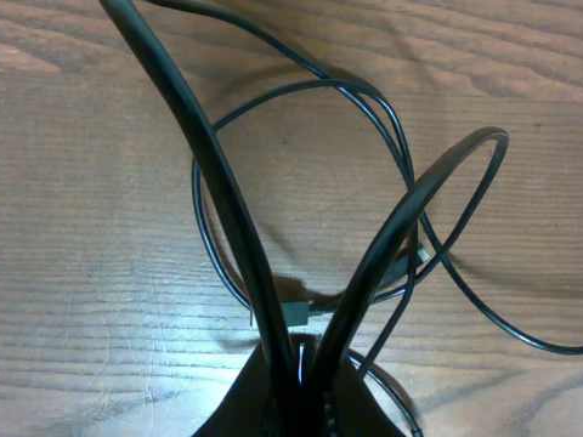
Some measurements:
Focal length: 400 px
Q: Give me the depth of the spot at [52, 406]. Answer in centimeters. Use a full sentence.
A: The estimated depth of the spot at [52, 406] from the camera is 22.3 centimeters.
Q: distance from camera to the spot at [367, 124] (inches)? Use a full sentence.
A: From the viewpoint of this photo, the spot at [367, 124] is 9.3 inches away.
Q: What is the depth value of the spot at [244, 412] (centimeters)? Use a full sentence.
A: The estimated depth of the spot at [244, 412] from the camera is 6.1 centimeters.
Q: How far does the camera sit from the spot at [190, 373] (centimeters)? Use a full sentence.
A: The camera sees the spot at [190, 373] at a depth of 23.1 centimeters.
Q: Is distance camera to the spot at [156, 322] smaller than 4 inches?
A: No.
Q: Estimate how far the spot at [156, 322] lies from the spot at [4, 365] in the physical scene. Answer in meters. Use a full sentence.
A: distance from the spot at [4, 365] to the spot at [156, 322] is roughly 0.084 meters
